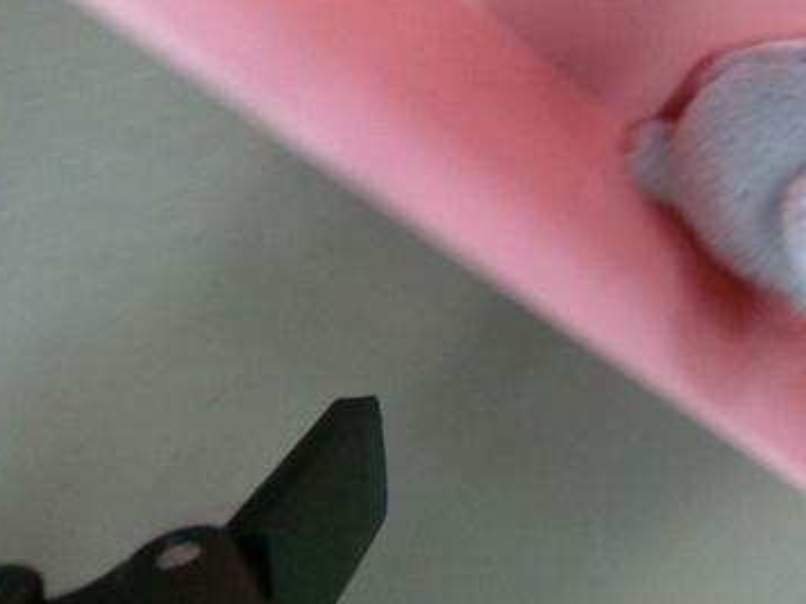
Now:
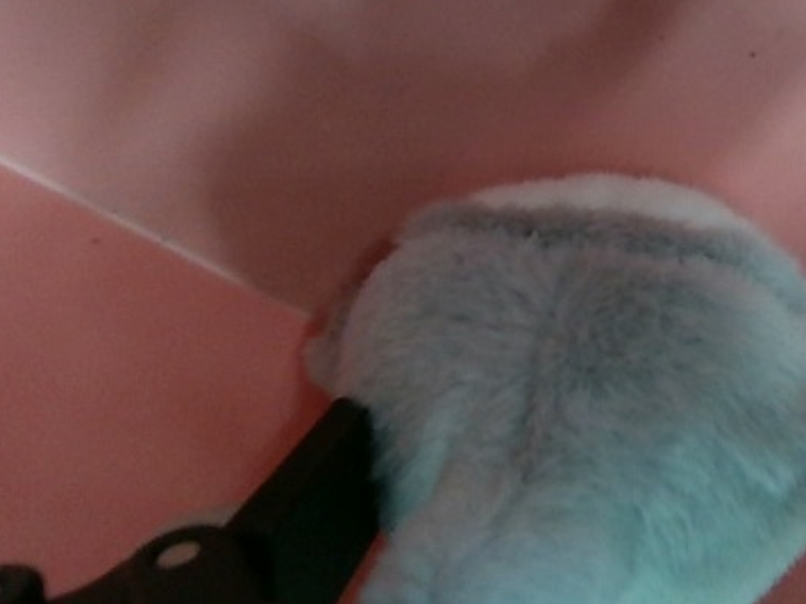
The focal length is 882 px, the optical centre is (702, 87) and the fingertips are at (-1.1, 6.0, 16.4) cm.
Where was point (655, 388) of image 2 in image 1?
out of view
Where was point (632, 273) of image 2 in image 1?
out of view
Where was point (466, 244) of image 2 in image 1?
[772, 65]
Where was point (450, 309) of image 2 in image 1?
[779, 94]
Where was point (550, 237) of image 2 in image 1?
out of view
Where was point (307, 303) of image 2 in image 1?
[631, 134]
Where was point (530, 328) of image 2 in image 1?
out of view
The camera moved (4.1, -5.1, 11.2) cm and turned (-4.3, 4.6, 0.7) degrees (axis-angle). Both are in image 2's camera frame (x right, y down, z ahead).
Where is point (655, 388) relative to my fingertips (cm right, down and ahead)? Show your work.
Match in image 1: out of view, so can't triangulate
Depth by eye ≈ 13.8 cm
Right of the camera = (x - centre x) · depth / focal length = (655 - 702) · 13.8 / 882 = -0.7 cm
Down from the camera = (y - centre y) · depth / focal length = (388 - 87) · 13.8 / 882 = 4.7 cm
From the fingertips = (right, down, depth) - fingertips = (-0.7, 4.7, 13.8) - (-1.1, 6.0, 16.4) = (0.4, -1.3, -2.6) cm
Would closing now pinch that exact spot? maybe
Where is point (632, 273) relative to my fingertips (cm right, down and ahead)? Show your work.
Match in image 1: out of view, so can't triangulate
Depth by eye ≈ 15.1 cm
Right of the camera = (x - centre x) · depth / focal length = (632 - 702) · 15.1 / 882 = -1.2 cm
Down from the camera = (y - centre y) · depth / focal length = (273 - 87) · 15.1 / 882 = 3.2 cm
From the fingertips = (right, down, depth) - fingertips = (-1.2, 3.2, 15.1) - (-1.1, 6.0, 16.4) = (-0.1, -2.8, -1.3) cm
Would closing now pinch that exact spot? no
